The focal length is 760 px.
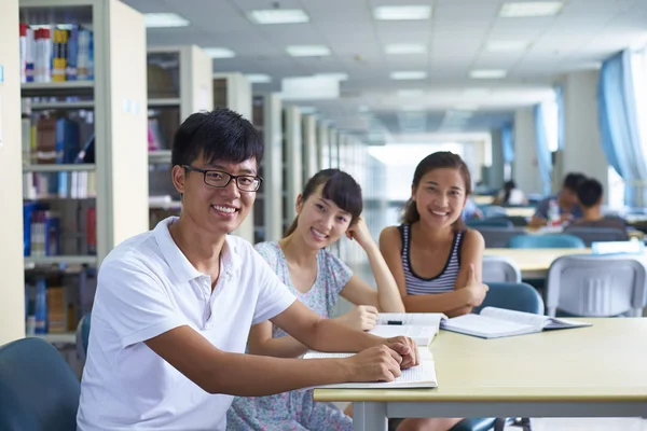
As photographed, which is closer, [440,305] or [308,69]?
[440,305]

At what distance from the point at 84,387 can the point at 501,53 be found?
948cm

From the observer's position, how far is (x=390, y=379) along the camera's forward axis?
1.46 metres

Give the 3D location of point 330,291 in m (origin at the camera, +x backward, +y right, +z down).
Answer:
(-2.29, 0.02, 0.23)

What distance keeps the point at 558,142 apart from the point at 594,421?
10186 mm

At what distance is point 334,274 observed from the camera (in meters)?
2.32

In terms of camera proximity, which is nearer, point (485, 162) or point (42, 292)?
point (42, 292)

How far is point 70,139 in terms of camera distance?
3992 millimetres

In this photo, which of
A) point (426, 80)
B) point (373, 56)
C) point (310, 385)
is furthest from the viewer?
point (426, 80)

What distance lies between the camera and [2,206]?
2.40 meters

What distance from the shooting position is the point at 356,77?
1221 cm

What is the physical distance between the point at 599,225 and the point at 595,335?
3.58 metres

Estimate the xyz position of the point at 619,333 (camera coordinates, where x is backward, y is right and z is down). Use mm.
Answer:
(-2037, 793, 316)

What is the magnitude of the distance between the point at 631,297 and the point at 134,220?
99.1 inches

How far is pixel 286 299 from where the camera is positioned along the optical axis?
71.4 inches

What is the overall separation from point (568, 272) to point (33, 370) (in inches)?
102

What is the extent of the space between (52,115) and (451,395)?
3272 mm

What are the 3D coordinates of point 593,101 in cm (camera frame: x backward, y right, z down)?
(-1195, 424, -179)

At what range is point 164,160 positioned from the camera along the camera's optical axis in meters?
5.28

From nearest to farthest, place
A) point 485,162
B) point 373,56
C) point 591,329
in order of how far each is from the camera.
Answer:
point 591,329
point 373,56
point 485,162

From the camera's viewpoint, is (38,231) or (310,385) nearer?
(310,385)

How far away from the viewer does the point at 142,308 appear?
141cm

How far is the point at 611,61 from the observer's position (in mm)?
10500
